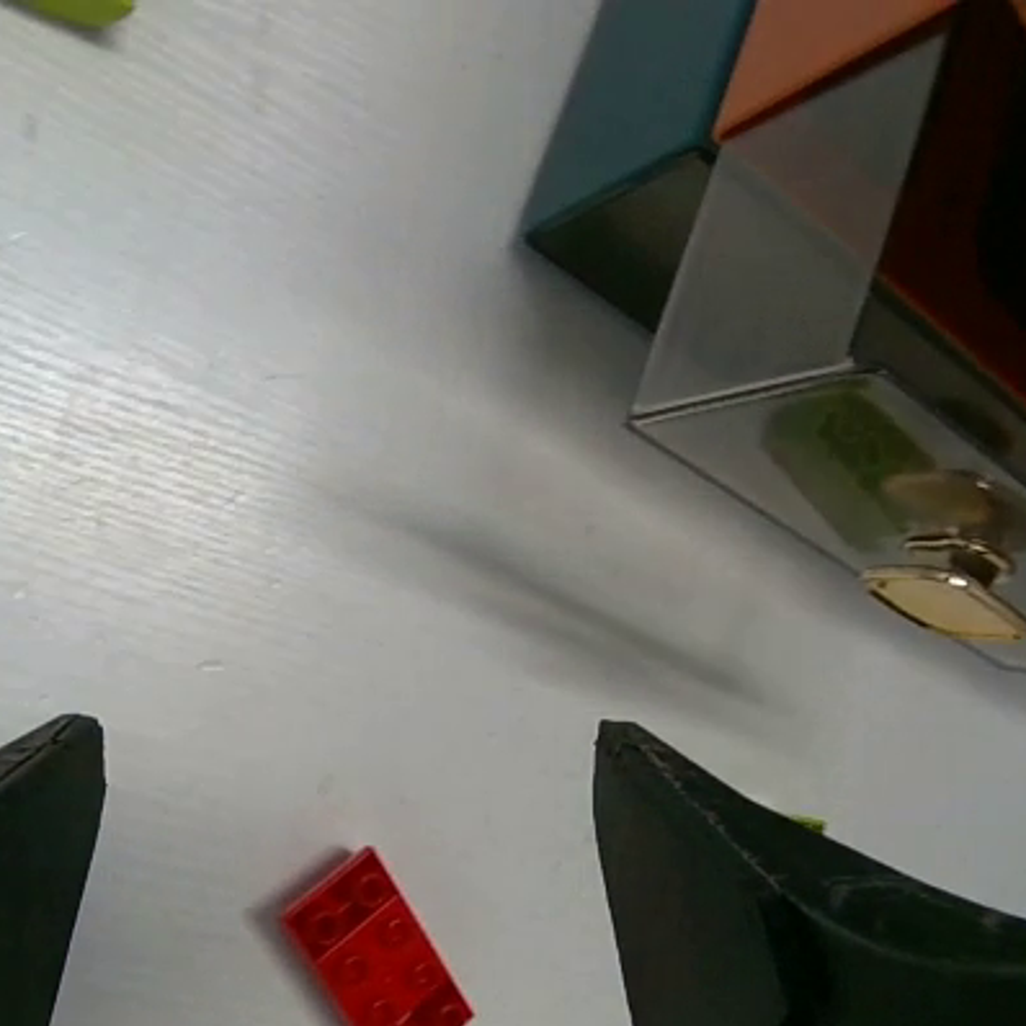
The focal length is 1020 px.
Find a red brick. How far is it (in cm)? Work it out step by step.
Position in the image: (380, 962)
Edges: (328, 1001), (428, 936)
Span in pixels = √((428 − 328)² + (1001 − 936)²) = 119 px
Physical span ≈ 3.3 cm
Depth = focal length × physical span / span in pixels = 1020 × 3.3 / 119 = 28.3 cm
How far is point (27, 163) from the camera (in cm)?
25.4
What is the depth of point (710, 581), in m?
0.359
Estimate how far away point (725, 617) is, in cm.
36.3
